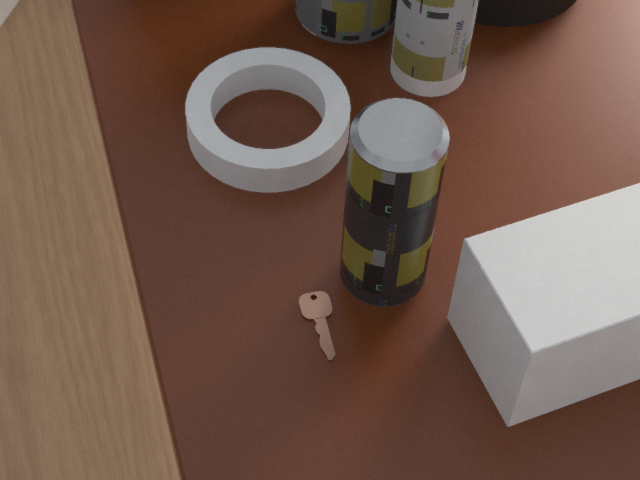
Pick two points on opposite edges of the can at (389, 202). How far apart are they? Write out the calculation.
Actual span ≈ 5.1 cm
Opposite edges: (345, 199), (437, 206)
Apparent span = √((437 − 345)² + (206 − 199)²) = 92 px
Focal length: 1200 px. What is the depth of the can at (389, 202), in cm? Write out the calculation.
Depth = focal length × actual span ÷ apparent span = 1200 × 5.1 ÷ 92 = 66.5 cm
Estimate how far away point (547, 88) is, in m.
0.845
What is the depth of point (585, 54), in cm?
86.7
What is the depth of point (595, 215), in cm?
67.4
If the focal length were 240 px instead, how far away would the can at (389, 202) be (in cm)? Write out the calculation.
Depth = focal length × actual span ÷ apparent span = 240 × 5.1 ÷ 92 = 13.3 cm
